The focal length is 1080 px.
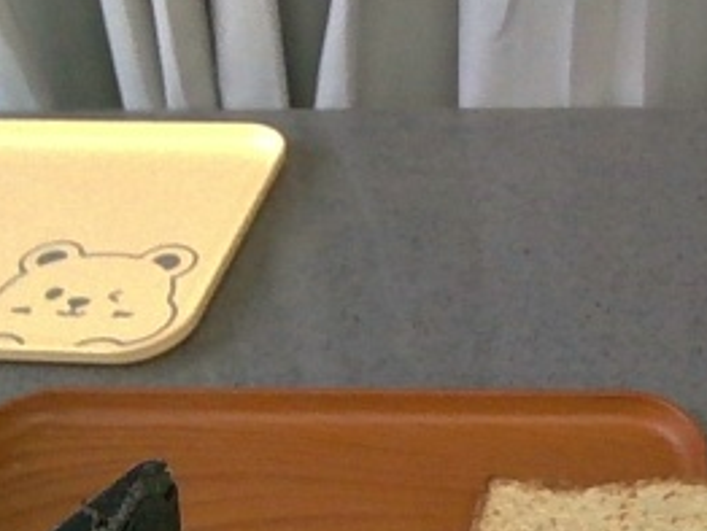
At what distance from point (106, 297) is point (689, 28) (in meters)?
0.39

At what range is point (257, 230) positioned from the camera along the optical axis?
2.008 ft

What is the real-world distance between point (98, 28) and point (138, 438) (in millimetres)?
367

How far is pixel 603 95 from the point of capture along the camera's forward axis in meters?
0.69

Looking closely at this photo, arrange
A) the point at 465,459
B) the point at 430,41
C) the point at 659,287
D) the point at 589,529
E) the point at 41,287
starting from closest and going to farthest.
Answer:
the point at 589,529, the point at 465,459, the point at 659,287, the point at 41,287, the point at 430,41

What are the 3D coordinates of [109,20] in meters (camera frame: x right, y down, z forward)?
(-0.154, -0.158, 0.723)

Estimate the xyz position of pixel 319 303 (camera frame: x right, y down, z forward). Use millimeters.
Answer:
(-15, 19, 548)

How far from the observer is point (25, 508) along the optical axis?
0.45 m

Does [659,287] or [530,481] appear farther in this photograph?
[659,287]

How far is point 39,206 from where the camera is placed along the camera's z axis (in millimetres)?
656

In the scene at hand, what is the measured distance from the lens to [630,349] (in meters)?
0.49

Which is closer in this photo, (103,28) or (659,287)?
(659,287)

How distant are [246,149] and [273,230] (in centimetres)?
9.5

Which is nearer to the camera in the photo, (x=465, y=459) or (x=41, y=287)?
(x=465, y=459)

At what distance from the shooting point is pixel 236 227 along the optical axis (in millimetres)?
612

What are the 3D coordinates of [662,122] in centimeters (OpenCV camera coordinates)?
(19.9, -9.2, 67.2)

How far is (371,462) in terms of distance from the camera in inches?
17.66

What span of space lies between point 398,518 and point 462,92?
1.187ft

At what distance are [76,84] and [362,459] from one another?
43.5 centimetres

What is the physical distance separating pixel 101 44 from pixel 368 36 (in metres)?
0.18

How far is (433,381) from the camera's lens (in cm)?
48.8

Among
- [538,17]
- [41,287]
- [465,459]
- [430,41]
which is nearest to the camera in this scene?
[465,459]

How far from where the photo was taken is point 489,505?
15.61 inches
